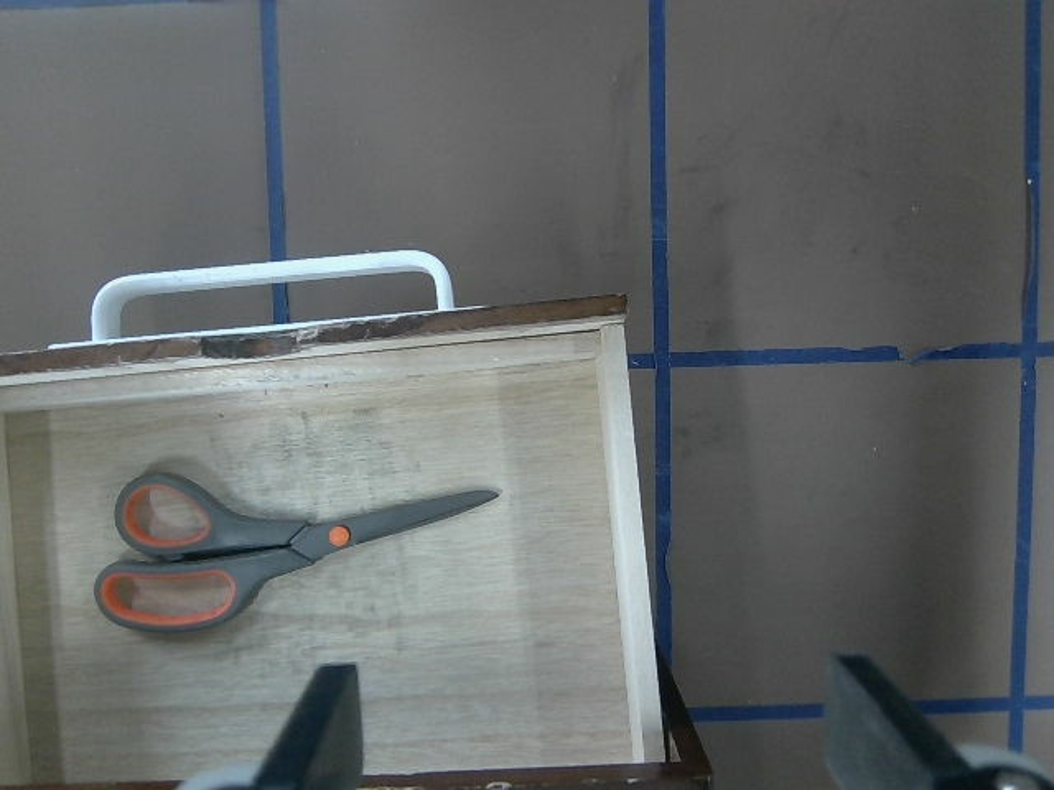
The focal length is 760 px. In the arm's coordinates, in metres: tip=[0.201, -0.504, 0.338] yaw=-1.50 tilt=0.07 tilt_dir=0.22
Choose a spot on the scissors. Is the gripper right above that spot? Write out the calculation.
Scissors: at (218, 552)
Spot straight below the gripper: (561, 500)
Error right in the image ≈ -0.170 m
Error up in the image ≈ -0.022 m
Image right, in the arm's axes = (cos(yaw), sin(yaw)) = (cos(-1.50), sin(-1.50)) = (0.071, -0.997)
Image up, in the arm's axes = (-sin(yaw), cos(yaw)) = (0.997, 0.071)
Move = error right * image right + error up * image up = -0.170 * (0.071, -0.997) + (-0.022) * (0.997, 0.071) = (-0.034, 0.168) m
Target = tip + move = (0.201, -0.504) + (-0.034, 0.168) = (0.167, -0.336) m
Length of the move = sqrt((-0.034)^2 + 0.168^2) = 0.171 m
Lined up (within 0.02 m)? 0.171 >= 0.02, so no
